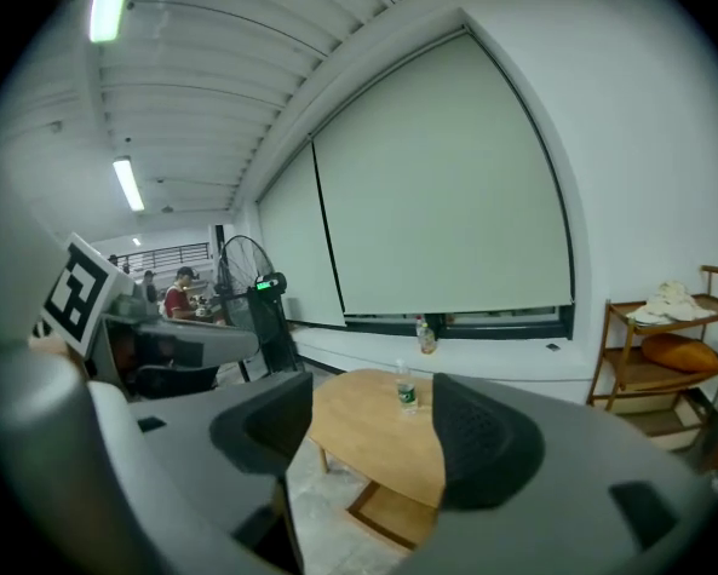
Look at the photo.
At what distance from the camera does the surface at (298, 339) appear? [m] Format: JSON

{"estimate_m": 2.28}

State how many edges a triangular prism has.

Nine

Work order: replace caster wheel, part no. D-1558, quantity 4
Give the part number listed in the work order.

D-1558

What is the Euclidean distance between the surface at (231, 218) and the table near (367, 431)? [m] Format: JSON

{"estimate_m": 4.38}

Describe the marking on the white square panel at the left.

A black-and-white, blocky square marker

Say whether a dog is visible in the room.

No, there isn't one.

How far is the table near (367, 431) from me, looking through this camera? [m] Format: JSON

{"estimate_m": 0.57}

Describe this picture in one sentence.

A gripper's two dark-padded fingers point toward a light wooden table with a plastic bottle on it, in a white room with large covered windows, a wooden shelf cart on the right and people in the background on the left.

